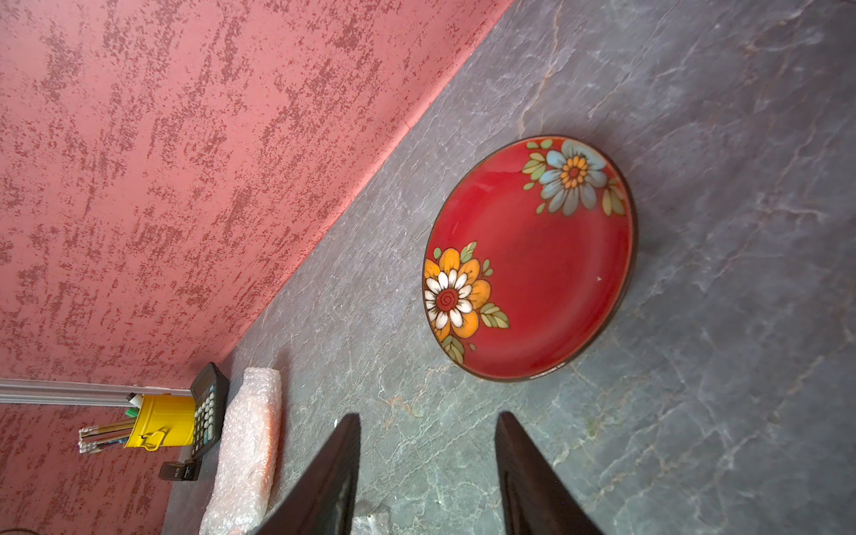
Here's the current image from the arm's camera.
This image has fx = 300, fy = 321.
Q1. Looking at this shot, is the bubble wrap @ column 236, row 509 on the left side of the fingertips?
A1. yes

Q2. As seen in this image, should the gripper go up or down to move away from the bubble wrap @ column 236, row 509?
A2. up

Q3. Which way must the red flowered plate @ column 530, row 253 move, left or right in the image, to line up with the gripper?
A3. left

Q4. would the bubble wrap @ column 236, row 509 travel farther from the camera or closer to it on its way to the red flowered plate @ column 530, row 253?
A4. closer

Q5. Starting at the bubble wrap @ column 236, row 509 in the picture, would you move down or up to reach the red flowered plate @ column 530, row 253?
A5. up

